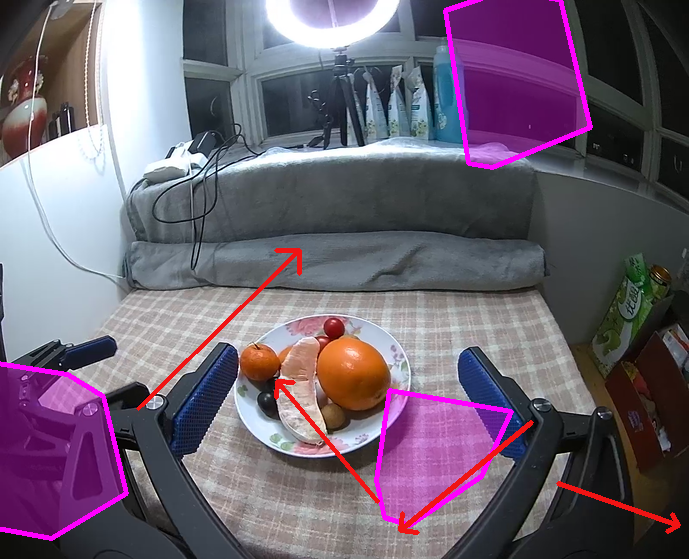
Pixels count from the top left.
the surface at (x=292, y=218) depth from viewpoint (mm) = 424
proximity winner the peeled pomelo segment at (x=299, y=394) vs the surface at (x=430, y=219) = peeled pomelo segment at (x=299, y=394)
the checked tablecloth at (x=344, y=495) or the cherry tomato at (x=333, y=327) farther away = cherry tomato
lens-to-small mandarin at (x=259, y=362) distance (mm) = 235
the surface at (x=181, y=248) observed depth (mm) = 464
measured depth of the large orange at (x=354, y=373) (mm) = 209
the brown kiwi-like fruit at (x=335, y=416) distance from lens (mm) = 209
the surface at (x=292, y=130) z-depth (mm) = 1075
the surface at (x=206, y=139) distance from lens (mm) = 480
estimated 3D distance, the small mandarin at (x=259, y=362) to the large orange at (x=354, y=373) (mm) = 93
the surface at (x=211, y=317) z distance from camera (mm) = 381
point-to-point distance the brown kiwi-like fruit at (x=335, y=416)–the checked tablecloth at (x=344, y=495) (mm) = 76
